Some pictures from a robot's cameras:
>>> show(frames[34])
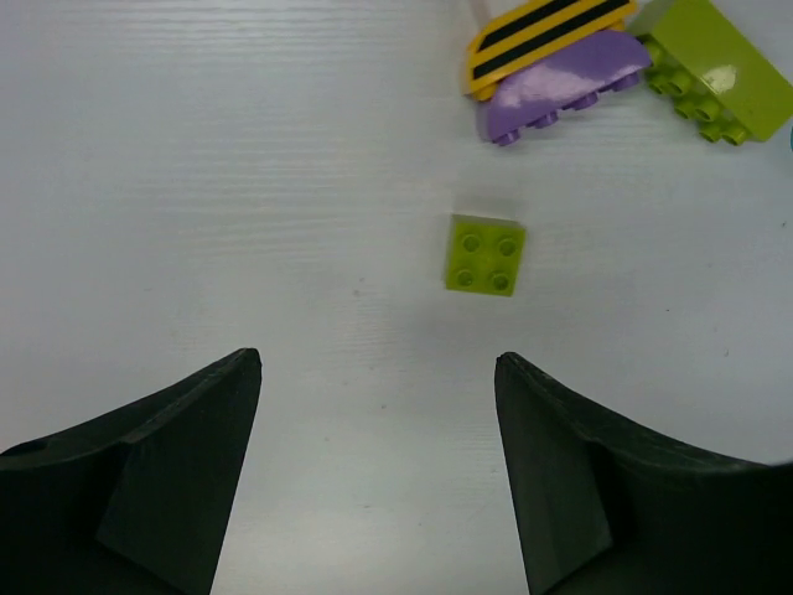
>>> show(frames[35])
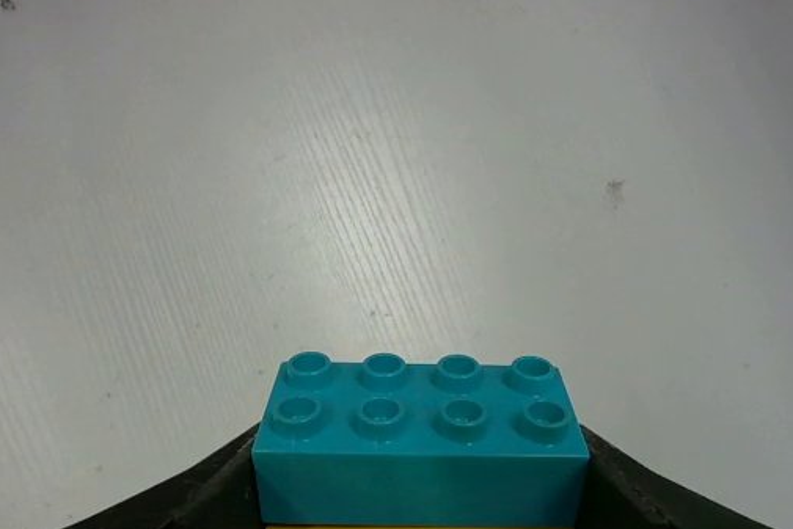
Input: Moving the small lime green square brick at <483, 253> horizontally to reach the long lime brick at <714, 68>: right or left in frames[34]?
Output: Right
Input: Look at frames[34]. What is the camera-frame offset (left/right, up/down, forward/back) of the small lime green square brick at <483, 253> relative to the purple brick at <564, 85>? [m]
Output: 0.023 m left / 0.058 m down / 0.037 m forward
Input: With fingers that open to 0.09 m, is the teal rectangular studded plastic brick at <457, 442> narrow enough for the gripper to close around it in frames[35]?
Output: Yes
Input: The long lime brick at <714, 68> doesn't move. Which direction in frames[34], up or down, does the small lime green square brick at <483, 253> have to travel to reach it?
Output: Up
